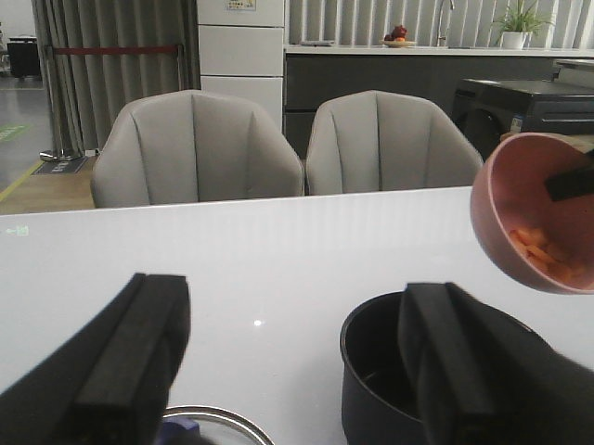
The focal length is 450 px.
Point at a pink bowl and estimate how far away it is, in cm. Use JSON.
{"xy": [510, 199], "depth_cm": 40.6}
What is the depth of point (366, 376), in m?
0.44
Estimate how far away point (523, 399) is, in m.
0.07
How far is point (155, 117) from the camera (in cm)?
109.9
